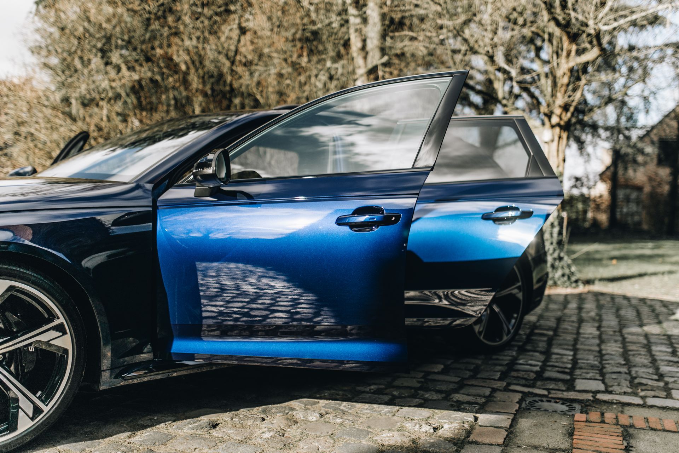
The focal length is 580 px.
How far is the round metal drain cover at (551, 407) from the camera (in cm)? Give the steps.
Endpoints: (524, 401), (580, 409)
Physical size ≈ 34.8 cm
Size in pixels = √((580 − 524)² + (409 − 401)²) = 57 px
Distance = focal length × physical size ÷ size in pixels = 580 × 34.8 ÷ 57 = 354.1 cm
